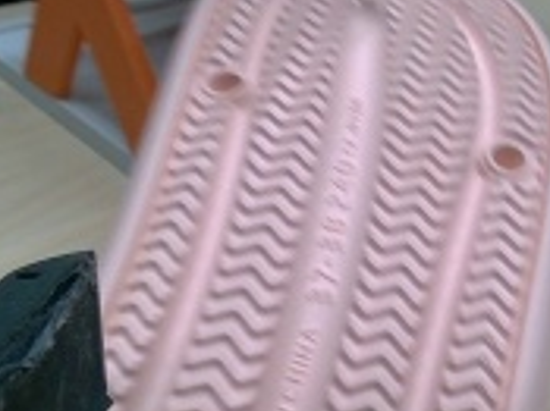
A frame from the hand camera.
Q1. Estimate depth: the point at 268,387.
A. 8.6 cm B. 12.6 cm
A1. B

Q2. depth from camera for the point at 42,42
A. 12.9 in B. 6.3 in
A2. A

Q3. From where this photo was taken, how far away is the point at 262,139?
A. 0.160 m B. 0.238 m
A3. A

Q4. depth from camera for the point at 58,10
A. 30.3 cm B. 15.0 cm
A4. A

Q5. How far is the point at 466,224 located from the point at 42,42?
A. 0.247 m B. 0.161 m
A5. A

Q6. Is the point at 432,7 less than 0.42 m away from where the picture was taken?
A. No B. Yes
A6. B

